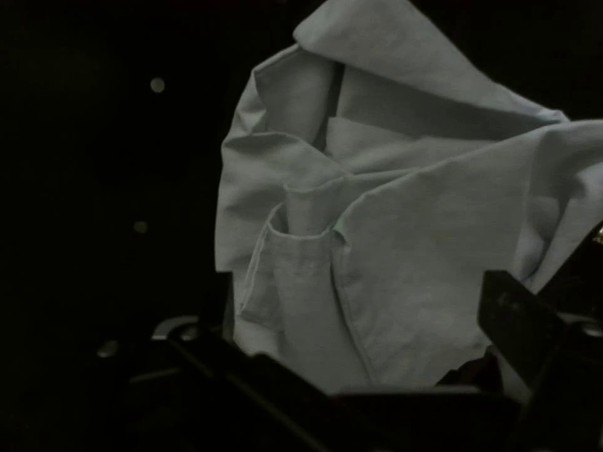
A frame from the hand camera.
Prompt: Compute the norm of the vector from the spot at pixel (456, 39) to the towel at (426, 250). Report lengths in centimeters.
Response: 10.6 centimeters

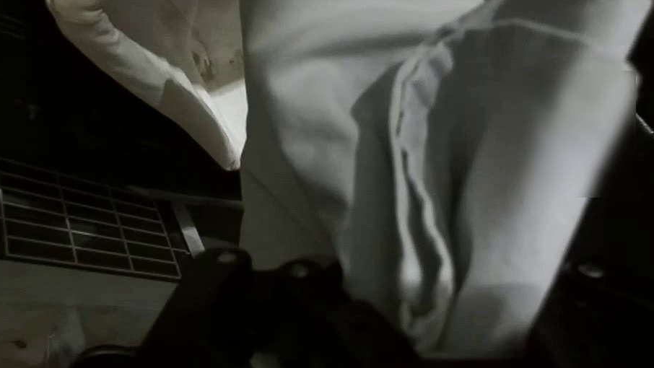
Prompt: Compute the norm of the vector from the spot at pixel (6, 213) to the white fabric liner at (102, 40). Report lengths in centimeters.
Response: 40.3 centimeters

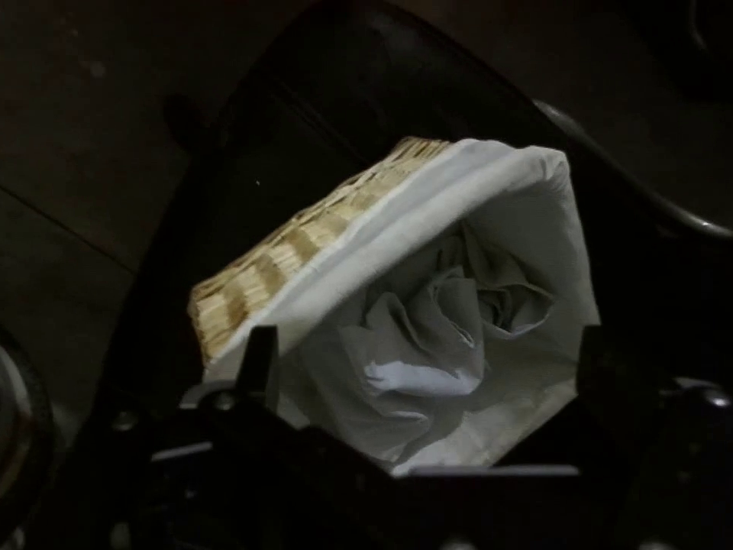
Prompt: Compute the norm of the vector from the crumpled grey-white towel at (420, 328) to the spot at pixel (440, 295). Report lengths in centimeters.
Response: 3.1 centimeters

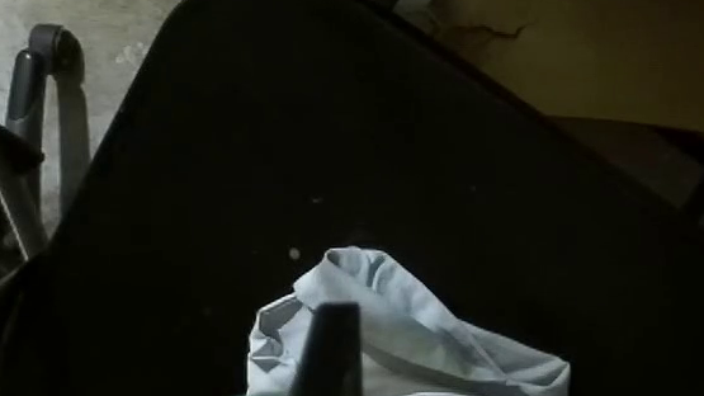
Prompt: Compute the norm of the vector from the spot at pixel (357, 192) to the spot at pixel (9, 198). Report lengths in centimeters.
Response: 60.1 centimeters

